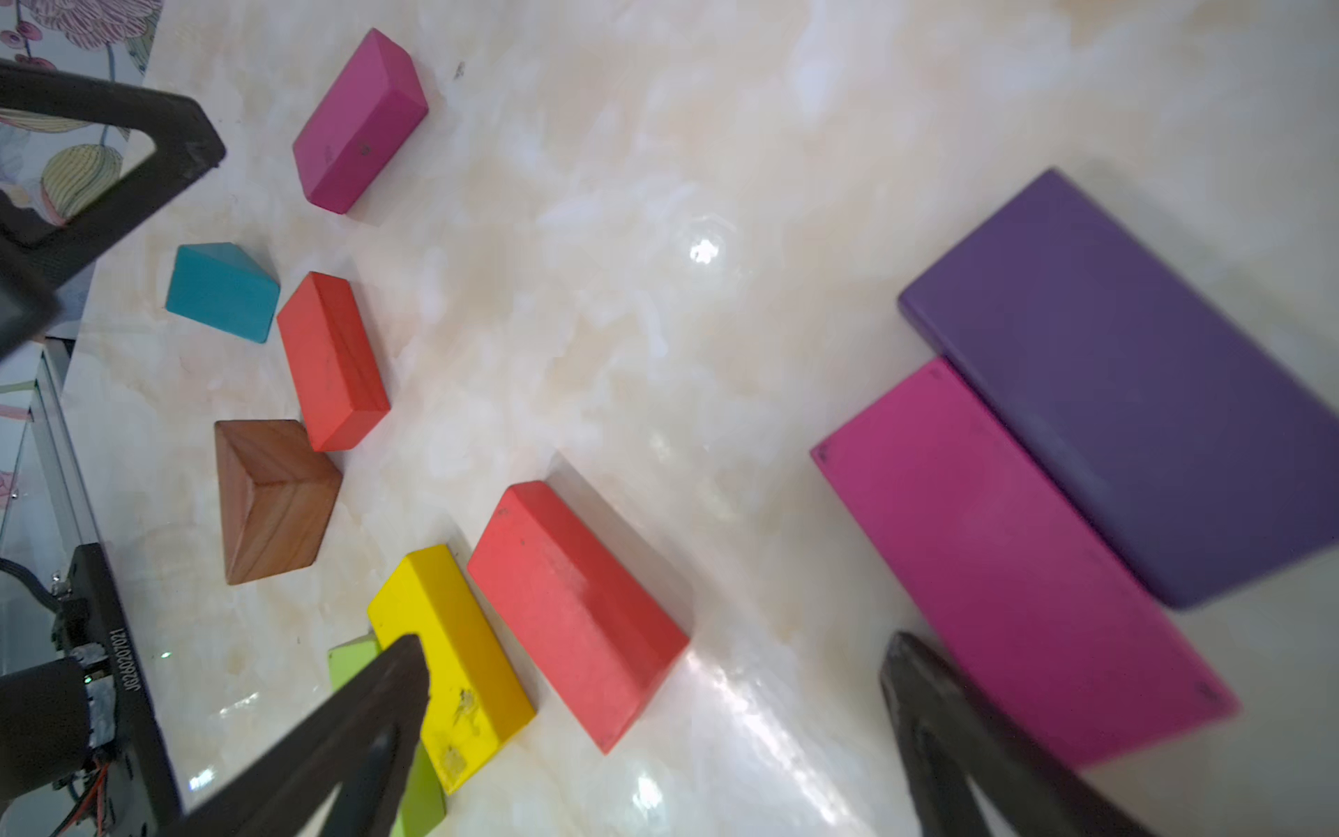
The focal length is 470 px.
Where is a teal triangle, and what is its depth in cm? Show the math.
Pixel: (220, 291)
Edges: (211, 326), (239, 246)
Span in pixels = sqrt((239 - 211)**2 + (326 - 246)**2) = 85 px
Real span ~ 3.9 cm
Distance = focal length * real span / span in pixels = 470 * 3.9 / 85 = 21.6 cm
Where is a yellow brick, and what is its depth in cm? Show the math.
Pixel: (454, 651)
Edges: (395, 570), (492, 755)
Span in pixels = sqrt((492 - 395)**2 + (755 - 570)**2) = 209 px
Real span ~ 5.9 cm
Distance = focal length * real span / span in pixels = 470 * 5.9 / 209 = 13.3 cm
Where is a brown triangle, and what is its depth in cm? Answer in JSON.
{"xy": [272, 499], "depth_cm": 17.2}
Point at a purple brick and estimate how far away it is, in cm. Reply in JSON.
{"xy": [1131, 383], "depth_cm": 7.1}
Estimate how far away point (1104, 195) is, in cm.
8.4
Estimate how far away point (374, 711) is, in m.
0.074
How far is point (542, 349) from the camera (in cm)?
14.5
